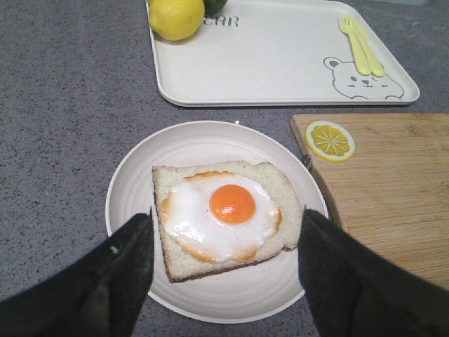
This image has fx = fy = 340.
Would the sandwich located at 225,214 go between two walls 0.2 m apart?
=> Yes
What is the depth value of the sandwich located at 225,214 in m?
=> The depth is 0.300 m.
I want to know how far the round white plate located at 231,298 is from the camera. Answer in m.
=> Roughly 0.277 m.
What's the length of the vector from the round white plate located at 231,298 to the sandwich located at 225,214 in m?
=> It comes to 0.067 m.
